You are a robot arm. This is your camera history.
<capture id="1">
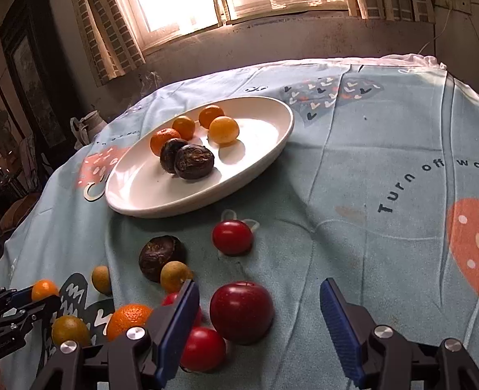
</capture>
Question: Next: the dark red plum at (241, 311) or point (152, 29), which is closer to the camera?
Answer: It looks like the dark red plum at (241, 311) is nearer.

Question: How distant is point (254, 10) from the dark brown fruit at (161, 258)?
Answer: Straight line: 110.2 centimeters.

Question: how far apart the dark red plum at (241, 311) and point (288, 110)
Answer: About 24.3 centimeters, straight-line.

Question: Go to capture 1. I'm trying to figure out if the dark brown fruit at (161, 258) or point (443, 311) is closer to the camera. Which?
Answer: Point (443, 311) is in front.

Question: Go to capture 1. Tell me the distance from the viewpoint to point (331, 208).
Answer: I'd say 19.3 centimeters.

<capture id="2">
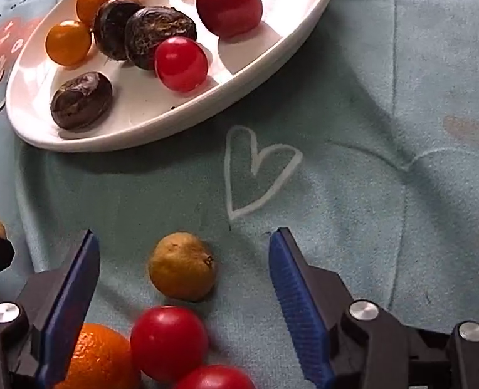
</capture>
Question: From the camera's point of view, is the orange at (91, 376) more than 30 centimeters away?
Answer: No

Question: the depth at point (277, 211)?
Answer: Roughly 16.5 centimeters from the viewpoint.

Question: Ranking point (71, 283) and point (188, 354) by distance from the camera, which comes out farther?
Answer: It would be point (188, 354).

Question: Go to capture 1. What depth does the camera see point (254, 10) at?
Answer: About 87.9 centimeters from the camera.

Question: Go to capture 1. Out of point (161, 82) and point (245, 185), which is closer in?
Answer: Pretty sure it's point (245, 185).

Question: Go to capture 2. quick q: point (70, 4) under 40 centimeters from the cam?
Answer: Yes

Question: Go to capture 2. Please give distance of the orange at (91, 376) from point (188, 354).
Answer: Straight line: 3.5 centimeters.

